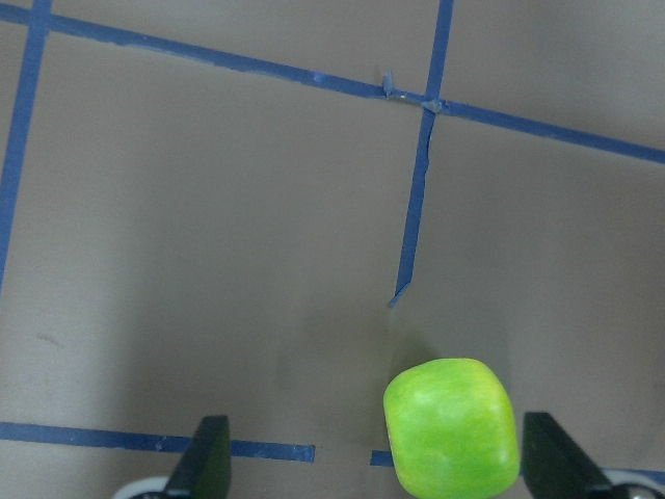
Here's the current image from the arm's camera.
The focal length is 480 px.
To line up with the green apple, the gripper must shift right.
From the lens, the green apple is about 26.3 centimetres away.
